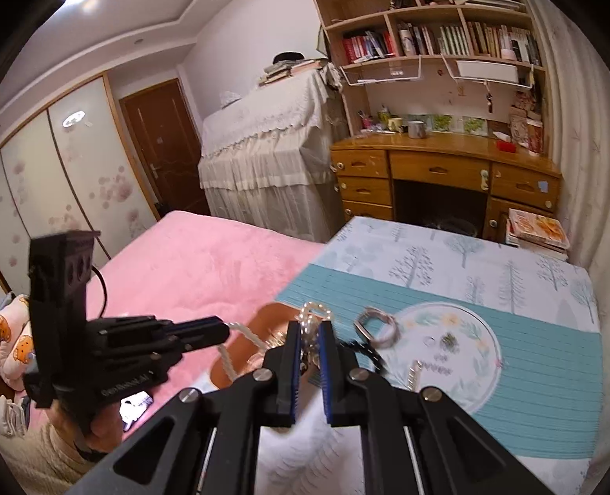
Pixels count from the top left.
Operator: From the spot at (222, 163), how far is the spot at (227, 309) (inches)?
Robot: 61.1
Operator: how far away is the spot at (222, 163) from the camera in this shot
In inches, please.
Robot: 72.9
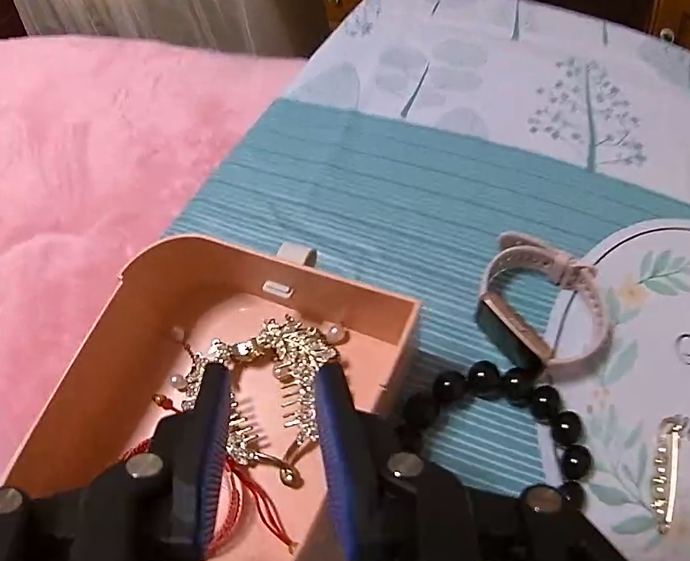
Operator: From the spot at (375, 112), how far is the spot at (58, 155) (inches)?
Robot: 19.1
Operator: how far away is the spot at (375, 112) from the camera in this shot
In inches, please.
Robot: 11.8
